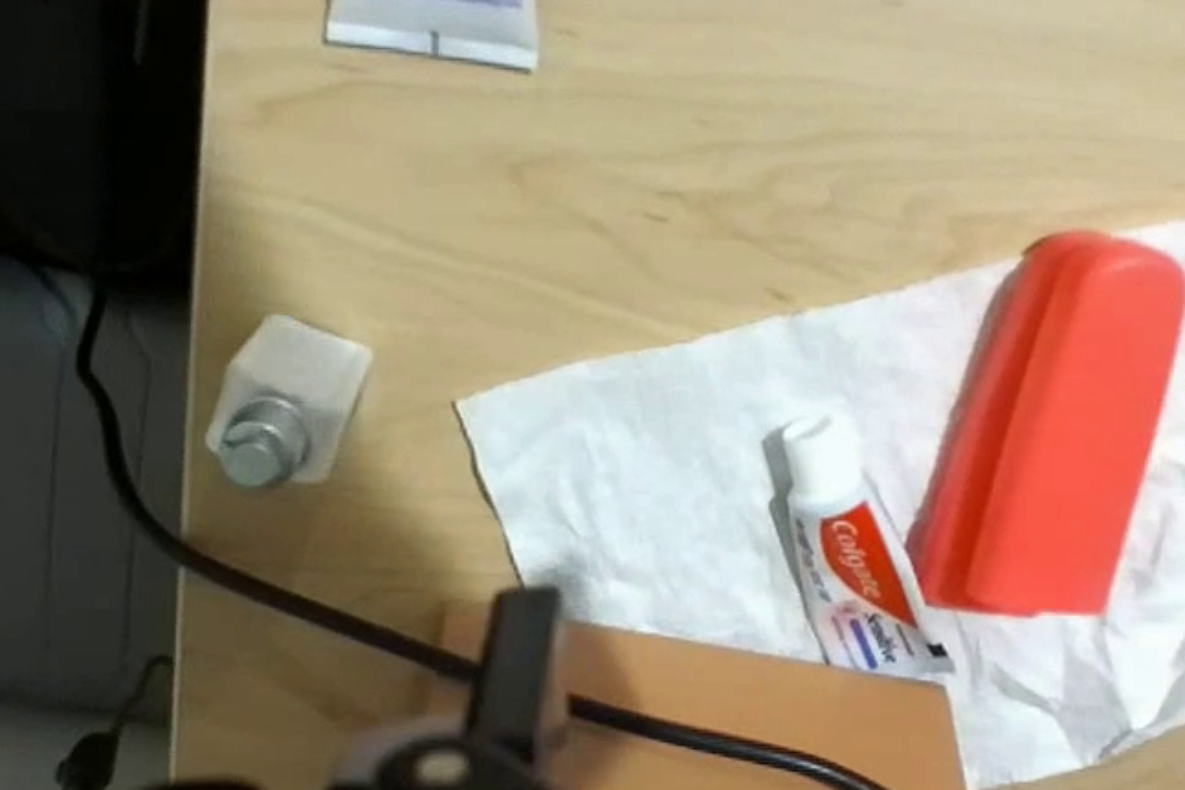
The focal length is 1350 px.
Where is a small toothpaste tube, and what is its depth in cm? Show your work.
Position in the image: (859, 559)
Edges: (796, 579), (886, 541)
Apparent size = √((886 − 796)² + (579 − 541)²) = 98 px
Real size ≈ 3.0 cm
Distance from the camera = focal length × real size ÷ apparent size = 1350 × 3.0 ÷ 98 = 41.3 cm
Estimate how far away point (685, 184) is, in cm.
37.3
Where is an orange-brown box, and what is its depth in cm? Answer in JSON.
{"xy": [822, 704], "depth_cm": 42.3}
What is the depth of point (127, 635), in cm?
105.9
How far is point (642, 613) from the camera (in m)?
0.42
